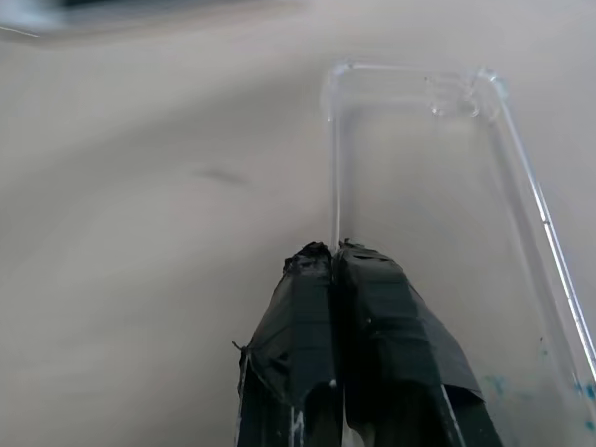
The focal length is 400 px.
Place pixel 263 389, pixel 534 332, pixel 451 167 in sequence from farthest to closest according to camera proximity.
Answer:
pixel 451 167
pixel 534 332
pixel 263 389

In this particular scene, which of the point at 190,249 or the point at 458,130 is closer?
the point at 190,249

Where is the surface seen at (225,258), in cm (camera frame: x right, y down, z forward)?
(-1.9, 0.9, 10.5)

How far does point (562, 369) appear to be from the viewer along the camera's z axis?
0.098 meters

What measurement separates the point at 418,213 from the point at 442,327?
0.183 feet

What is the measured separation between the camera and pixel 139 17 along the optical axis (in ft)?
0.511

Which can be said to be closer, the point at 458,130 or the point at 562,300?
the point at 562,300

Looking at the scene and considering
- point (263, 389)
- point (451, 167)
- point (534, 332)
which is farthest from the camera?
point (451, 167)

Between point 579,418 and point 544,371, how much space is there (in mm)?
12

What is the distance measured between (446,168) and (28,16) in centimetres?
16.4

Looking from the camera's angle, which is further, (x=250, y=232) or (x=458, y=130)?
(x=458, y=130)

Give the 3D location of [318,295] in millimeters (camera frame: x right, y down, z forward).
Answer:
(4, 13, 69)

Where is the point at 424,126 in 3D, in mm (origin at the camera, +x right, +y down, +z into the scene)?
(43, -33, 134)

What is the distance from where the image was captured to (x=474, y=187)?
4.85 inches

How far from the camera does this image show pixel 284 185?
118mm

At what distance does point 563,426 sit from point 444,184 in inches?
2.73

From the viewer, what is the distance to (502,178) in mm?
125

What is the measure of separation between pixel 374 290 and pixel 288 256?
4.0cm

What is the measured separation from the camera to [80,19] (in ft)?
0.498

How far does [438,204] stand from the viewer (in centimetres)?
11.9

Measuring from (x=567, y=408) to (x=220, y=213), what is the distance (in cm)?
10.0

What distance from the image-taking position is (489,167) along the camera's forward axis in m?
0.127

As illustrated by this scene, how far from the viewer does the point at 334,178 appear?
0.120m
